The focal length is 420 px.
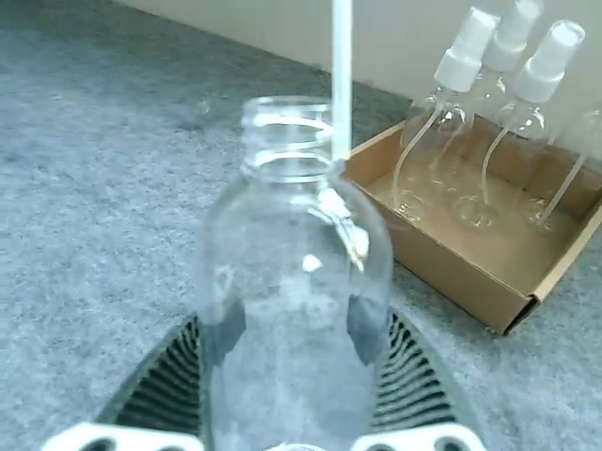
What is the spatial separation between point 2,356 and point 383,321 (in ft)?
0.698

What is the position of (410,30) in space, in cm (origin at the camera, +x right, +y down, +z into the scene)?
(9.9, -19.5, 42.5)

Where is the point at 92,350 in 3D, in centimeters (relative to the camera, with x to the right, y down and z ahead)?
(-11.5, 6.6, 22.5)

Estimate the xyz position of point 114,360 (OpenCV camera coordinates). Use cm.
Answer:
(-10.3, 7.0, 22.2)

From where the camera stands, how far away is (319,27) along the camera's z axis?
467 millimetres

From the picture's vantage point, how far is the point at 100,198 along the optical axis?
0.308m

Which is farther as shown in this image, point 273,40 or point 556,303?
point 273,40

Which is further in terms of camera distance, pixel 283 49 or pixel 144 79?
pixel 283 49

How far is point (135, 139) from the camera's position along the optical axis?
0.363 meters

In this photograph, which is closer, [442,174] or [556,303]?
[556,303]

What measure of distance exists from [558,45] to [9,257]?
1.115 feet

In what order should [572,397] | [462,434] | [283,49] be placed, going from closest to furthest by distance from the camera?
[462,434]
[572,397]
[283,49]

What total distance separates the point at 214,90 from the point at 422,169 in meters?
0.226

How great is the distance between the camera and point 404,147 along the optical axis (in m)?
0.292

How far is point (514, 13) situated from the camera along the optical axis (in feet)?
0.822

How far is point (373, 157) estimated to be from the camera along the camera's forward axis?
1.057 feet

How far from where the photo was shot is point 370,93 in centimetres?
46.7

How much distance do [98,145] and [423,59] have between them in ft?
1.049

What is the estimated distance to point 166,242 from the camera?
0.929ft

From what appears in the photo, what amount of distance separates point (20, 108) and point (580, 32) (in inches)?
17.04

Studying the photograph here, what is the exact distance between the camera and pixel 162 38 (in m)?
0.514

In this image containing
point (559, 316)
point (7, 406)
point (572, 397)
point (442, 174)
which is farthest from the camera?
point (442, 174)

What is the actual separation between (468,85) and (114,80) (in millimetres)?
352
